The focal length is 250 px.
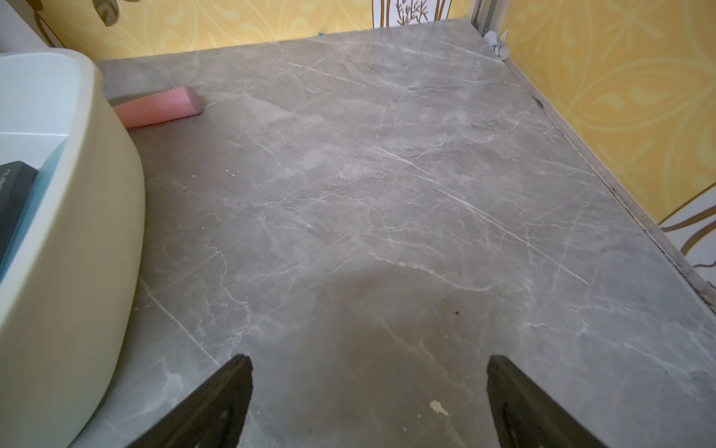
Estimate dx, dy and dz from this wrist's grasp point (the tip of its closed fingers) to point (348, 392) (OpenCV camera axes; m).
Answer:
(-0.010, 0.038, 0.048)

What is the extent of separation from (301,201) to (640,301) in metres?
0.249

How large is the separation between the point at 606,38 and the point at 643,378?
0.957 ft

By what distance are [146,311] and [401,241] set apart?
0.180 meters

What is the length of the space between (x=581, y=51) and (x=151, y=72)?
512 mm

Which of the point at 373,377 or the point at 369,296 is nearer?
the point at 373,377

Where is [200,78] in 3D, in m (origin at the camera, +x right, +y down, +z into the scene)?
(-0.204, -0.169, 0.310)

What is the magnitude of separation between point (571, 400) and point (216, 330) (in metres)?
0.213

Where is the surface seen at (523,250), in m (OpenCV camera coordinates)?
(0.116, 0.018, 0.186)

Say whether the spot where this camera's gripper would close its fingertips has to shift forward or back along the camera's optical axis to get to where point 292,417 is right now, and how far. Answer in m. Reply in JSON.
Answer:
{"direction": "forward", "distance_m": 0.042}

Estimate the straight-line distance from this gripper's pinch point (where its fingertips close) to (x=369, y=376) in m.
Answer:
0.061

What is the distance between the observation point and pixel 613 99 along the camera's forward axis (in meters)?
0.254

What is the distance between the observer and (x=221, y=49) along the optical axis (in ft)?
1.130

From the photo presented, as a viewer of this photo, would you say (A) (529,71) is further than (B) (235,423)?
Yes

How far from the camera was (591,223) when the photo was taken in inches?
7.76

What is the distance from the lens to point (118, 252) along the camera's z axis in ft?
0.489

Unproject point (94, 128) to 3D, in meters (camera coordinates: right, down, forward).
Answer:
(-0.156, -0.052, 0.144)

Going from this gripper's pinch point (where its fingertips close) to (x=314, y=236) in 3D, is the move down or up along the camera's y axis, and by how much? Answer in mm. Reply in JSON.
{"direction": "up", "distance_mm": 43}

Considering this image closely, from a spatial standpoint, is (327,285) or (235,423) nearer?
(235,423)

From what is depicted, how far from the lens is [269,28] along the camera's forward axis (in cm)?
37.6

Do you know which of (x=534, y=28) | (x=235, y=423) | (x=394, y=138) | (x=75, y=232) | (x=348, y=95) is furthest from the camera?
(x=534, y=28)

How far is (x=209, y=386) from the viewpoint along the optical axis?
0.257 ft

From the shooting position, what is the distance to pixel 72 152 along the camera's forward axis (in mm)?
127

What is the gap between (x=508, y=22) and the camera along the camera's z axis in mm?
370

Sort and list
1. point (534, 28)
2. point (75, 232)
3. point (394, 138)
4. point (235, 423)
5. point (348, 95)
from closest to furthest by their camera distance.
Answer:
point (235, 423) → point (75, 232) → point (394, 138) → point (348, 95) → point (534, 28)

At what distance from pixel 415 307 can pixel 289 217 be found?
11.6 cm

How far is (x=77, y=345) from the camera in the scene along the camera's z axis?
11.7 centimetres
